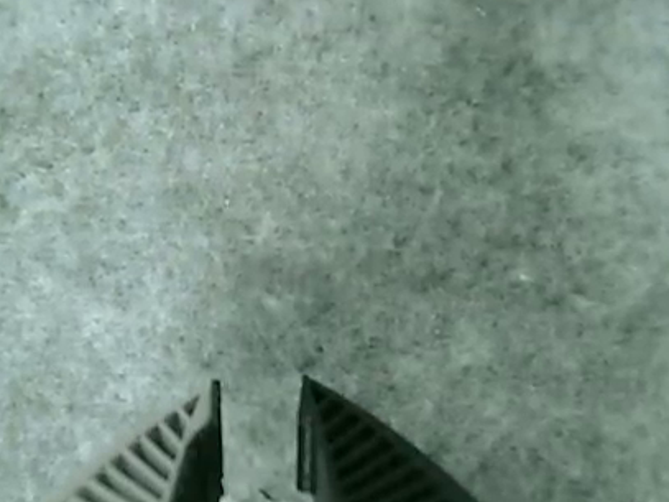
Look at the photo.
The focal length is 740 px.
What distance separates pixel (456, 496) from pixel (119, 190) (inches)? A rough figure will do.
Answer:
3 inches.
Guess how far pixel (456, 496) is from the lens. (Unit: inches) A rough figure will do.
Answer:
4 inches.
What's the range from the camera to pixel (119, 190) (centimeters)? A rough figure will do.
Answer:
14 centimeters.
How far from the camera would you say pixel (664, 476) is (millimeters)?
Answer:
152 millimeters.
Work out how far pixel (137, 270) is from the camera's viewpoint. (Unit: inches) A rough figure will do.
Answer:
6 inches.
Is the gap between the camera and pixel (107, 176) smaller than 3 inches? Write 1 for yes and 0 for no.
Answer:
0
